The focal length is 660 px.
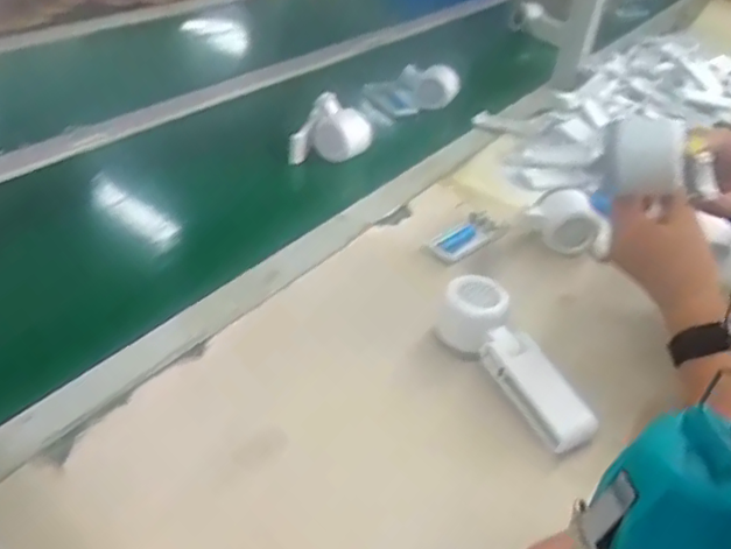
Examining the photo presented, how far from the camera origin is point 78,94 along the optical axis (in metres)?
1.41

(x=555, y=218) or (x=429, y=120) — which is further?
(x=429, y=120)

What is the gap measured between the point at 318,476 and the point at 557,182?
0.50m

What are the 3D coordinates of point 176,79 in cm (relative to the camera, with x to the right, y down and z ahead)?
(-42.3, -43.6, 147.7)

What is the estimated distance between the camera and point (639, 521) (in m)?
0.17

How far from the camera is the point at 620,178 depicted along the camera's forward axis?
1.685ft

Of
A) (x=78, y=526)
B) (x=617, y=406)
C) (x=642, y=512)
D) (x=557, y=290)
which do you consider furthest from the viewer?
(x=557, y=290)

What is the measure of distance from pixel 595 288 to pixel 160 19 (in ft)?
3.69

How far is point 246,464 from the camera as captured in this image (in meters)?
0.47

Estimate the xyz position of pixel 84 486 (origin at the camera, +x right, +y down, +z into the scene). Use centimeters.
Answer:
(-18.1, 13.7, 42.7)

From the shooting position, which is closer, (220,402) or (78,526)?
(78,526)

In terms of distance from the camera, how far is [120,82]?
4.737 ft

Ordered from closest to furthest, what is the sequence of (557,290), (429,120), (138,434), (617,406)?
(138,434), (617,406), (557,290), (429,120)

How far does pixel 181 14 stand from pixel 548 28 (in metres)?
0.75

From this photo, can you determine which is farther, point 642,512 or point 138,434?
point 138,434

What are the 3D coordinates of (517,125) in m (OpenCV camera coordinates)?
(0.210, -0.207, 0.920)

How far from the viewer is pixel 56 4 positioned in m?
1.19

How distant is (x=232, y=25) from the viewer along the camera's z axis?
1407 mm

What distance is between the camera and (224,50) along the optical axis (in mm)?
1445

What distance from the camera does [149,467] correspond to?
0.45m

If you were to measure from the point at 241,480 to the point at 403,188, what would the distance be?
1.449ft

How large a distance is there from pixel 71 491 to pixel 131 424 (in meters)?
0.06
